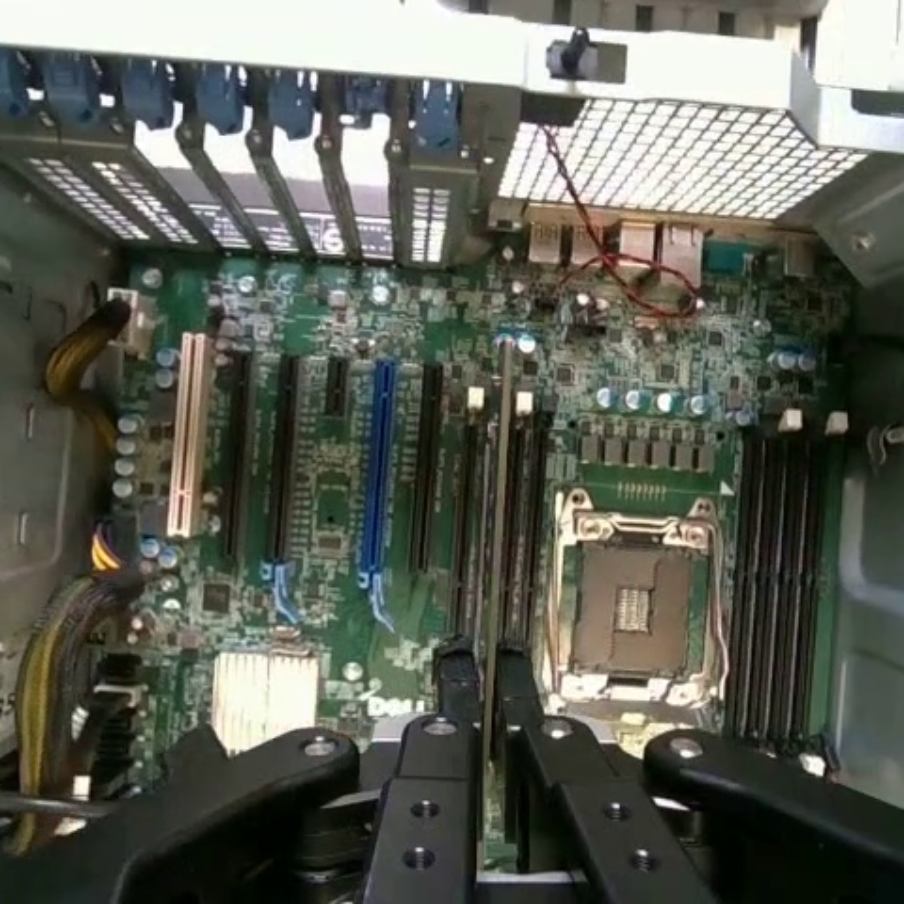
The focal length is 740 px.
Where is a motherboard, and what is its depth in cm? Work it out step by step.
Position in the image: (375, 462)
Opposite edges: (109, 519), (836, 494)
Size in pixels = √((836 − 109)² + (519 − 494)²) = 727 px
Real size ≈ 31.5 cm
Depth = focal length × real size ÷ size in pixels = 740 × 31.5 ÷ 727 = 32.1 cm
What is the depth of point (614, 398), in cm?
32.0
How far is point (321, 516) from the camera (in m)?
0.325
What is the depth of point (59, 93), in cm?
20.2
